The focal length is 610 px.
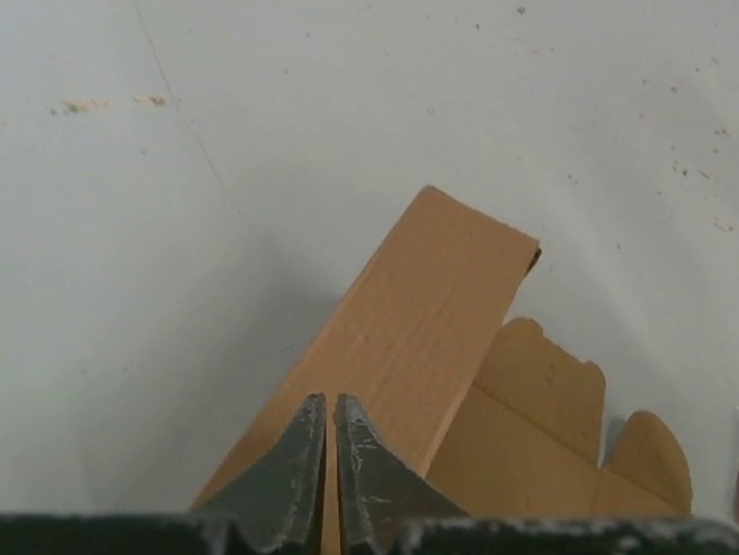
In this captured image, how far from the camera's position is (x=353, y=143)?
0.372 m

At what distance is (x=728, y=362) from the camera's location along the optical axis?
37.7 centimetres

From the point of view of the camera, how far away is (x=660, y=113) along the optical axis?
0.510m

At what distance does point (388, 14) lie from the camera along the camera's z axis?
45.9 centimetres

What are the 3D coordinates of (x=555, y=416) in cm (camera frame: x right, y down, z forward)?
(9.4, 7.2, 30.9)

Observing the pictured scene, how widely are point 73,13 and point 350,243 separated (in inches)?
8.48

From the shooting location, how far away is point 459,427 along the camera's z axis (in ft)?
0.943

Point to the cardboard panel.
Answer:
(432, 308)

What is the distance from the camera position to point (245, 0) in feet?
1.359

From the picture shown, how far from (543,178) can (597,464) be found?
0.193 m

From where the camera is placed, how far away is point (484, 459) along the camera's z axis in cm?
28.2

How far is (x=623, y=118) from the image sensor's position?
487 mm

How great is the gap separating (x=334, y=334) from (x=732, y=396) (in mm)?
292

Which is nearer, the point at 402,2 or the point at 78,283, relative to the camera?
the point at 78,283

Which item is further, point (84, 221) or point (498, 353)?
point (498, 353)

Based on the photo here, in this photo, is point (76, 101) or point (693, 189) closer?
point (76, 101)

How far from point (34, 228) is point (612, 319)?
0.314 m

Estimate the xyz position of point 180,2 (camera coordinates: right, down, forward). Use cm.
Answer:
(-12.1, -17.4, 39.2)
